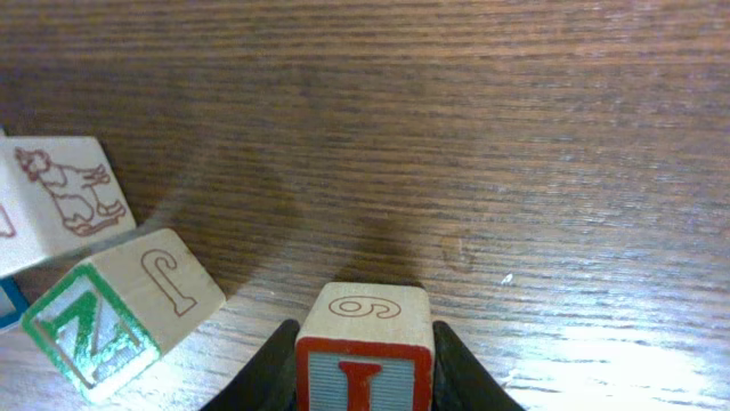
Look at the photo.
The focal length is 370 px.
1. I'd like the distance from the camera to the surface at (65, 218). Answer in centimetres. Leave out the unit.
9.4
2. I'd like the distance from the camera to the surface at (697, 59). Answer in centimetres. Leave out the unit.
8.7
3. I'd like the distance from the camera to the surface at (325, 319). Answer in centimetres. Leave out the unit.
8.3
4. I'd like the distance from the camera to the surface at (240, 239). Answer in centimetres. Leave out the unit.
11.3
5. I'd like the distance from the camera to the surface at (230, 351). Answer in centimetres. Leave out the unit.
12.1
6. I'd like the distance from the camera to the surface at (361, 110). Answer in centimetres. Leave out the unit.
10.1
